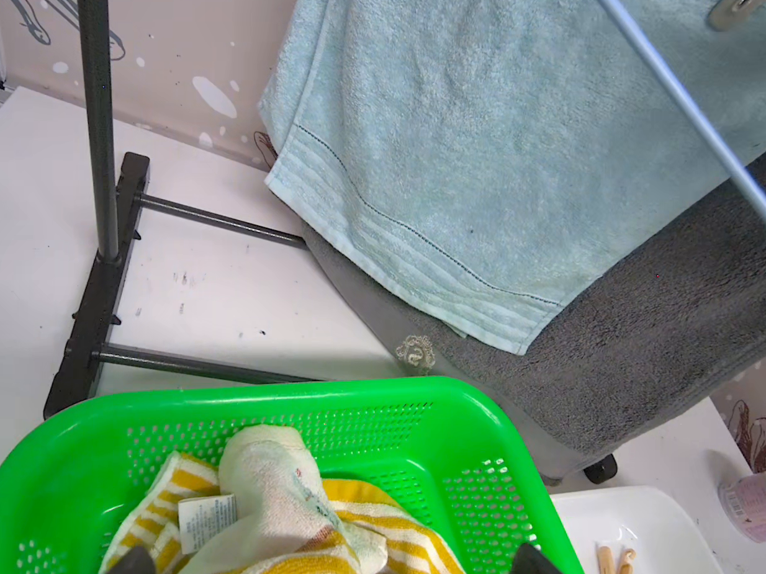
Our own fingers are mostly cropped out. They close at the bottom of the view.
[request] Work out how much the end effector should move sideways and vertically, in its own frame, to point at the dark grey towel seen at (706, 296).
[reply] 26.5 centimetres to the right, 2.8 centimetres down.
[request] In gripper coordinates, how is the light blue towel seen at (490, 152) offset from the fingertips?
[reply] 11.6 centimetres to the right, 5.7 centimetres up, 26.0 centimetres forward.
